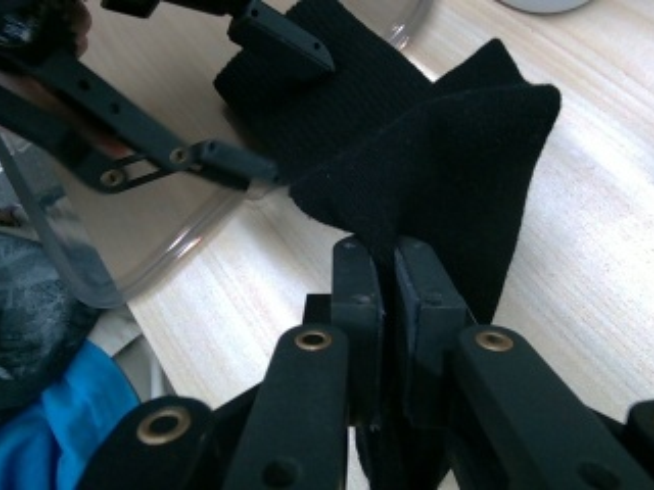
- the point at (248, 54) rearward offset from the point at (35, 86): 77 millimetres
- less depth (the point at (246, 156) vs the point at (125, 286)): The point at (246, 156)
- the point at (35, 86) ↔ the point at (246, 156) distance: 67 millimetres
